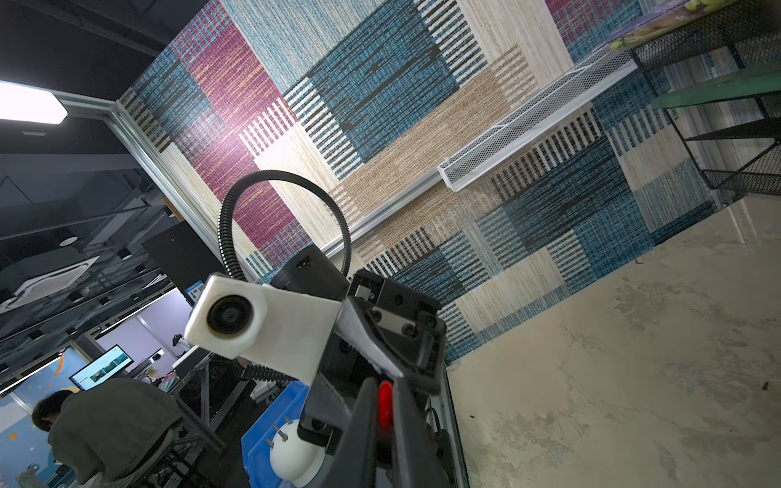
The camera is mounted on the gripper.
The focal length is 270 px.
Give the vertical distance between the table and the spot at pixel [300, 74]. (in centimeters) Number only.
71.5
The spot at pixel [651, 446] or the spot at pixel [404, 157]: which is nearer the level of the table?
spot at pixel [651, 446]
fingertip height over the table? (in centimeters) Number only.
40.0
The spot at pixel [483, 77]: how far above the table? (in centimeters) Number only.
48.1
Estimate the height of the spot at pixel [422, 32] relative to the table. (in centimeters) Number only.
62.2
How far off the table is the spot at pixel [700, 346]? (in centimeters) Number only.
0.0
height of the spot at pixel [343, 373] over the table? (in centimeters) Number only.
38.5
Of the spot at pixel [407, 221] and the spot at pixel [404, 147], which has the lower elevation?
spot at pixel [407, 221]
